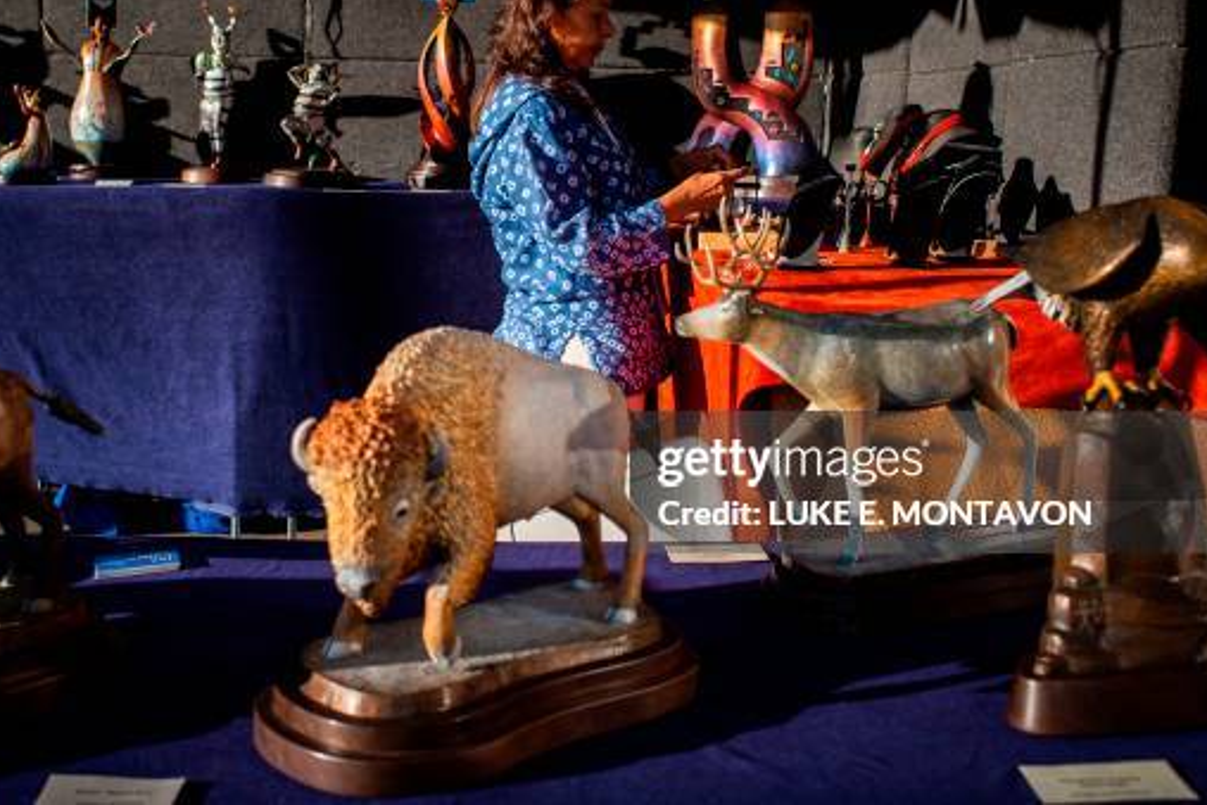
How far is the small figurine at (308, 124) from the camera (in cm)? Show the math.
Endpoints: (308, 61), (308, 185)
True size: about 34.4 cm
Size in pixels = 185 - 61 = 124 px
Focal length: about 1200 px
Distance from the camera = focal length * true size / size in pixels = 1200 * 34.4 / 124 = 332.9 cm
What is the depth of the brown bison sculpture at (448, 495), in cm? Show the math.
Endpoints: (289, 450), (630, 450)
True size: about 27.8 cm
Size in pixels = 630 - 289 = 341 px
Distance from the camera = focal length * true size / size in pixels = 1200 * 27.8 / 341 = 97.8 cm
